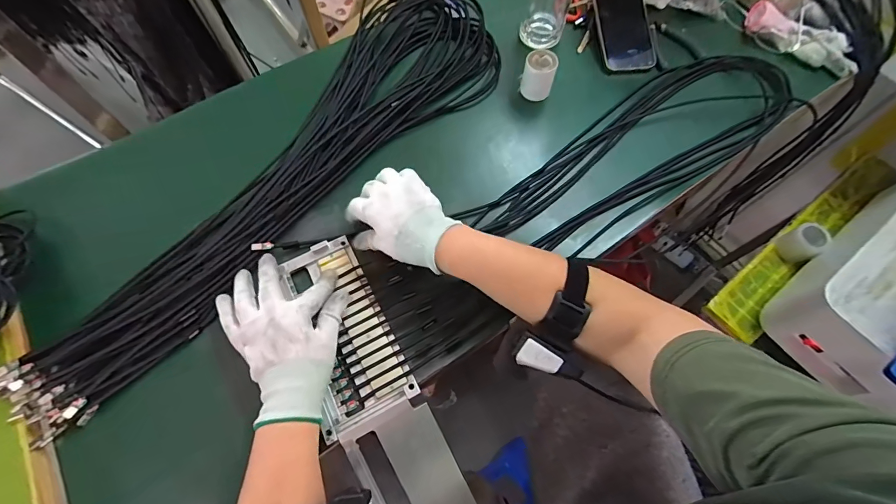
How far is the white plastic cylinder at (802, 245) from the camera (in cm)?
66.7
